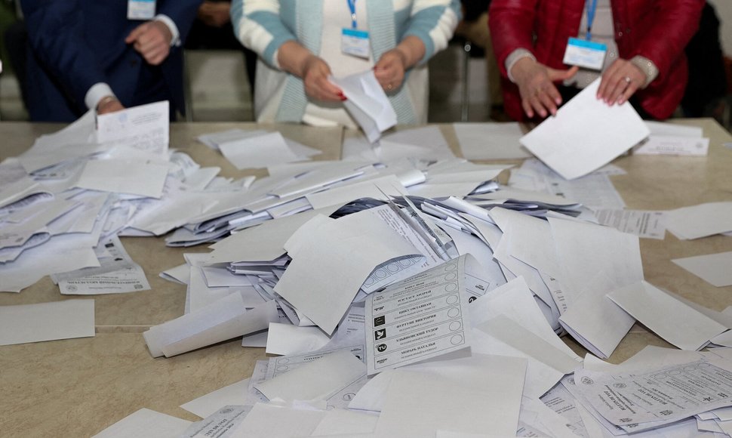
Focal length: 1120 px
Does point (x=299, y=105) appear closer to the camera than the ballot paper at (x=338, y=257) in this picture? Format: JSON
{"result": false}
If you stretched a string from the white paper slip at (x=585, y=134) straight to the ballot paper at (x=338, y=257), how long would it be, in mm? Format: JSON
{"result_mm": 621}
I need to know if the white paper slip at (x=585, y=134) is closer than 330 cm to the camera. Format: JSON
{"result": true}
